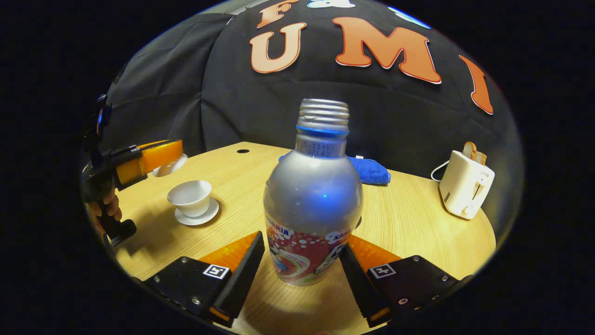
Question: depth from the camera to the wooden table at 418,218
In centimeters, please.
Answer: 21.8 centimeters.

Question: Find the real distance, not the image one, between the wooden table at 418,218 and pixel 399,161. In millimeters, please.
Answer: 265 millimeters.

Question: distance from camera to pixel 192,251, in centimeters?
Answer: 14.1 centimeters.

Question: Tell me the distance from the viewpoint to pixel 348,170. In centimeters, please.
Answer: 7.7 centimeters.

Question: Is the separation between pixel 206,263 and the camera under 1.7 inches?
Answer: No.

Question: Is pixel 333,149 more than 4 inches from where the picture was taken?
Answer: No.

